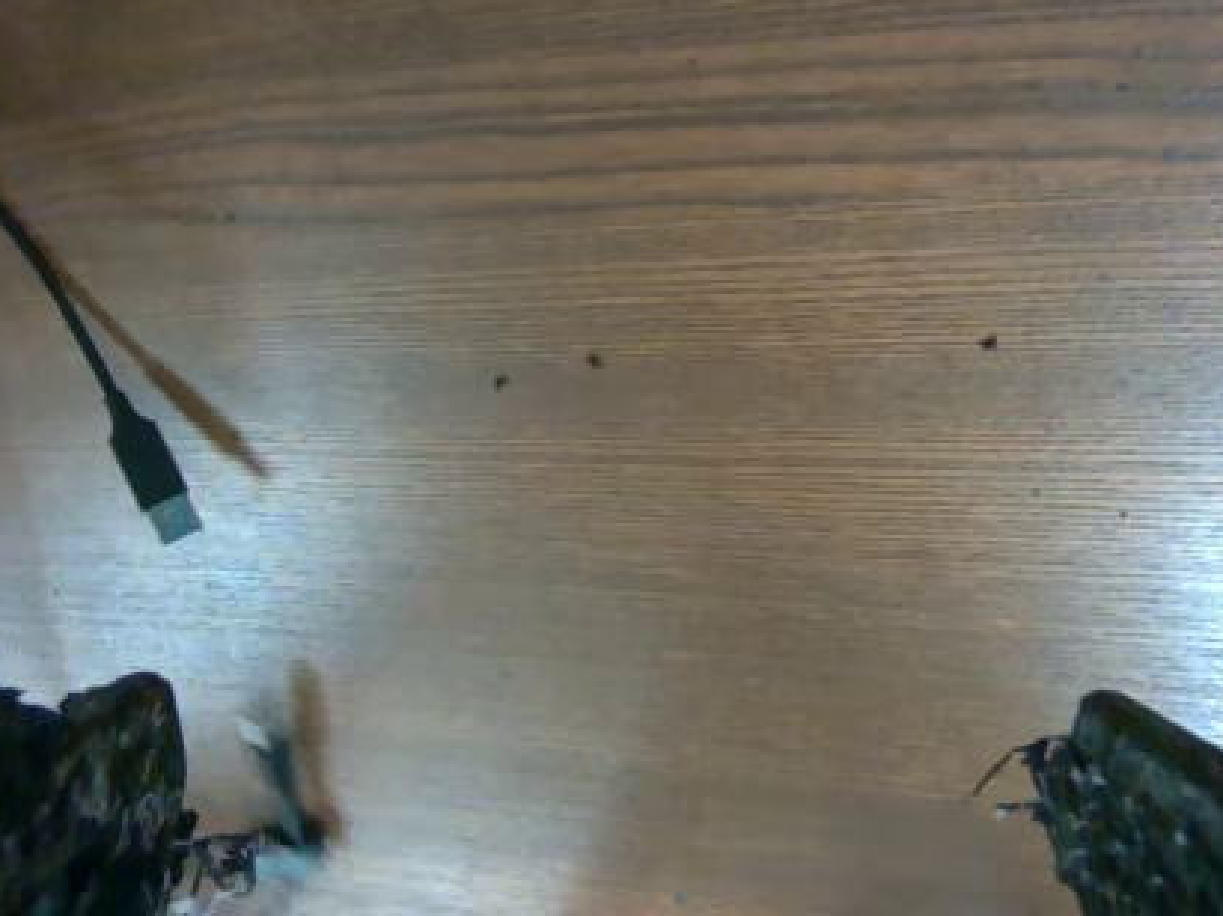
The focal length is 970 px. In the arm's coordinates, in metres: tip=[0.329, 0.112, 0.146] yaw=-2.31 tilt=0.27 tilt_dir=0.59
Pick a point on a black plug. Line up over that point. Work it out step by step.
Black plug: at (141, 450)
Spot straight below the gripper: (801, 301)
Offset right in the image ≈ -0.208 m
Offset up in the image ≈ -0.067 m
Image right, in the arm's axes = (cos(yaw), sin(yaw)) = (cos(-2.31), sin(-2.31)) = (-0.674, -0.739)
Image up, in the arm's axes = (-sin(yaw), cos(yaw)) = (0.739, -0.674)
Move = offset right × image right + offset up × image up = -0.208 × (-0.674, -0.739) + (-0.067) × (0.739, -0.674) = (0.091, 0.199) m
Goal = tip + move = (0.329, 0.112) + (0.091, 0.199) = (0.420, 0.311) m
Distance to move = √(0.091² + 0.199²) = 0.219 m
Lined up before moving (within 0.02 m)? 0.219 ≥ 0.02, so no
